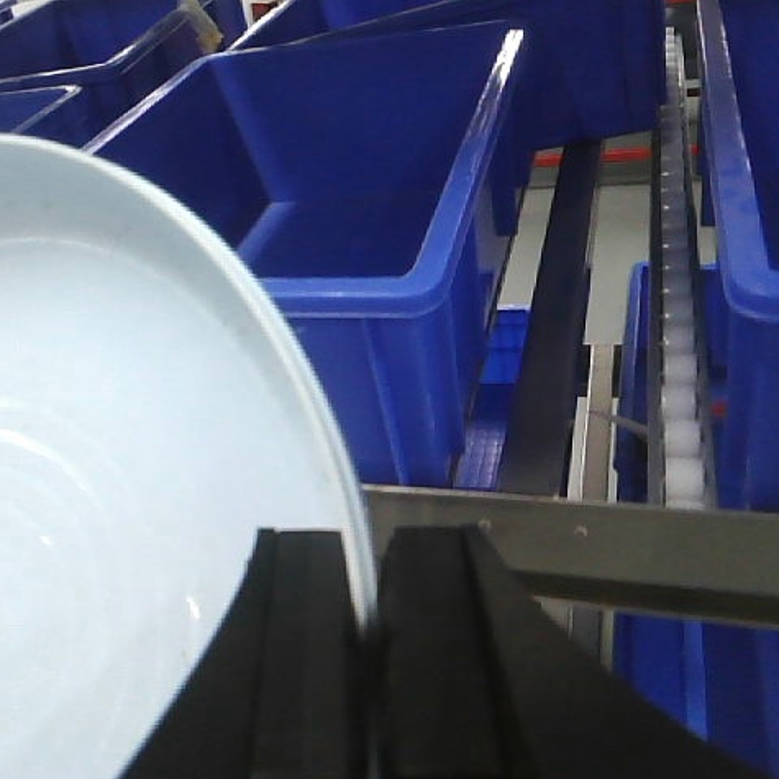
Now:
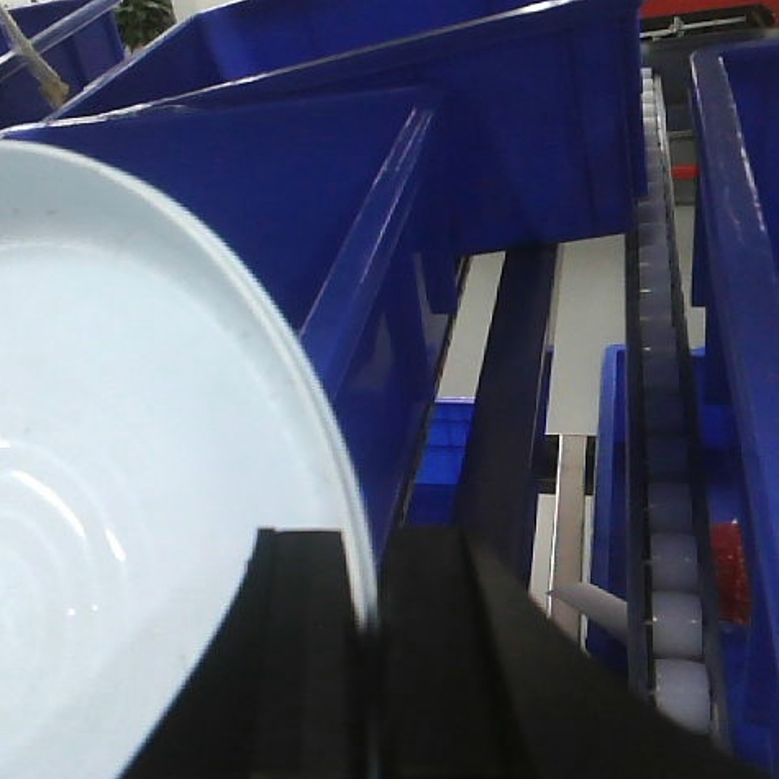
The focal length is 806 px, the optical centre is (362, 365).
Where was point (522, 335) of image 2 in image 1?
[574, 196]
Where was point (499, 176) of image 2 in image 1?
[560, 87]
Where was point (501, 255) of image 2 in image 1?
[559, 149]
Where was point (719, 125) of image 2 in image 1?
[707, 30]
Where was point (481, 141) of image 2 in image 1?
[548, 61]
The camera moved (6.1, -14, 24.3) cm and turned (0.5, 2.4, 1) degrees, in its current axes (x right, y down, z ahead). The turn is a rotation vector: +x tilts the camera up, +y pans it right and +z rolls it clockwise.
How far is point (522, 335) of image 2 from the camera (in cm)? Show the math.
Match in image 1: (574, 196)
Lens distortion: small
Corrected for the turn = (574, 196) rotated by (-0.5, -2.4, -1) degrees = (535, 202)
Parallax in y = 202 − 335 = -133 px
Pixels from centre = 202 − 365 = -163 px
Depth = (focal length × move down − pixels from centre × move ahead) ÷ parallax = (806 × (-14) − (-163) × 24.3) ÷ (-133) = (-11284 − (-3960.9)) ÷ (-133) = -7323.1 ÷ (-133) = 55.1 cm
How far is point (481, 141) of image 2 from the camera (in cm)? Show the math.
Match in image 1: (548, 61)
Lens distortion: small
Corrected for the turn = (548, 61) rotated by (-0.5, -2.4, -1) degrees = (507, 69)
Parallax in y = 69 − 141 = -72 px
Pixels from centre = 69 − 365 = -296 px
Depth = (focal length × move down − pixels from centre × move ahead) ÷ parallax = (806 × (-14) − (-296) × 24.3) ÷ (-72) = (-11284 − (-7192.8)) ÷ (-72) = -4091.2 ÷ (-72) = 56.8 cm
